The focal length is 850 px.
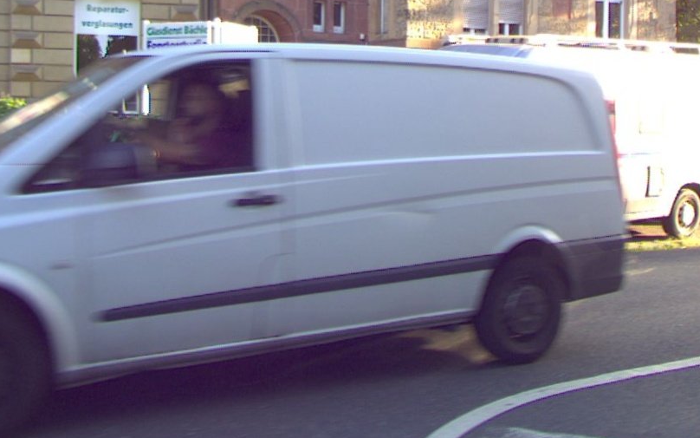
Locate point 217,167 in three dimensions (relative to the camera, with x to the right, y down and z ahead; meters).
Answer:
(-0.66, -0.25, 4.30)

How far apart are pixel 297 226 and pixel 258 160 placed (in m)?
0.39

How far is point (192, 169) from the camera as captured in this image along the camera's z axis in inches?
168

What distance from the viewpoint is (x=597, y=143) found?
18.4 feet

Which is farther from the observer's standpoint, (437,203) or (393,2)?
(393,2)

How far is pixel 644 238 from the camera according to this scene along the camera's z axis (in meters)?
5.92

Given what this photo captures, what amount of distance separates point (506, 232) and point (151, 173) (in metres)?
2.21

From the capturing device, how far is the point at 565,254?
552cm

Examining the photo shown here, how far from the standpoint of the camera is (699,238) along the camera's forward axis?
10832 mm

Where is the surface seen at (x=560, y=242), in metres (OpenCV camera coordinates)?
(1.35, 0.14, 5.54)

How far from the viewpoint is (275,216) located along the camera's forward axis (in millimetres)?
4462

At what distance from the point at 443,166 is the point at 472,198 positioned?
0.27 m

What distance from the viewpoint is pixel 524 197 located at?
5.28 m

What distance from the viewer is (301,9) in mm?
20126

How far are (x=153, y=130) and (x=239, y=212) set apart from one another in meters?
0.58

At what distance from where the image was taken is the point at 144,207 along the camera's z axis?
4.11 m

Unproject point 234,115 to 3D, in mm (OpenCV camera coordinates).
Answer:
(-642, -550, 4697)

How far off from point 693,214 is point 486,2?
383 inches

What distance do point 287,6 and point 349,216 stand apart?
15944 mm
